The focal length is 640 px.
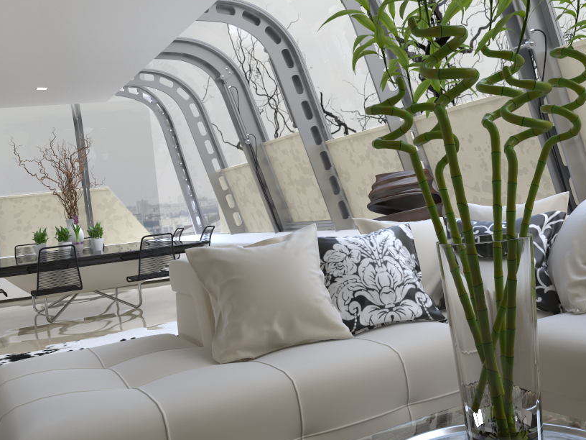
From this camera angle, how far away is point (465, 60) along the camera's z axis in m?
4.98

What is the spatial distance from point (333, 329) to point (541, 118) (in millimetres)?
2523

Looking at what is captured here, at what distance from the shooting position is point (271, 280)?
2.63 metres

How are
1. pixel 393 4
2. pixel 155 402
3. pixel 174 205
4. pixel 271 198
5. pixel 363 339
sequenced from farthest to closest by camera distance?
pixel 174 205 → pixel 271 198 → pixel 363 339 → pixel 155 402 → pixel 393 4

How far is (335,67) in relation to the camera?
6452mm

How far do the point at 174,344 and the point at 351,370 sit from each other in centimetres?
102

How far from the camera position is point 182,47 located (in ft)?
25.8

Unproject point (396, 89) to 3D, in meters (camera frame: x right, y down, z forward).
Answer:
(0.93, -1.17, 5.65)

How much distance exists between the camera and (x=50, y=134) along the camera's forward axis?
1059 centimetres

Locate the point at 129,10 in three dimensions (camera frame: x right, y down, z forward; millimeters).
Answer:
(-1424, -1825, 5535)

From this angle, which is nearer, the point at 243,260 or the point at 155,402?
the point at 155,402

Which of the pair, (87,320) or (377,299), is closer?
(377,299)

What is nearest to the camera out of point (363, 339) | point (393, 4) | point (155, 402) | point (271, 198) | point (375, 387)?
point (393, 4)

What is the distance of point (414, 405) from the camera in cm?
242

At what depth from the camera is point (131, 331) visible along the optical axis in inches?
246

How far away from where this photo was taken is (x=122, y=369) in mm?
2593

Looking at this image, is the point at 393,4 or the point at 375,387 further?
the point at 375,387

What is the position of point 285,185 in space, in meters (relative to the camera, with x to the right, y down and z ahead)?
(-0.10, -0.44, 8.25)

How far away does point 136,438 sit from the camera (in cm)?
194

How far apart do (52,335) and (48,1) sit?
3343mm

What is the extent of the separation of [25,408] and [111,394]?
0.28 m

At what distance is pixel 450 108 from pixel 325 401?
357 cm

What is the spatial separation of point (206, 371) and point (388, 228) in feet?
4.00
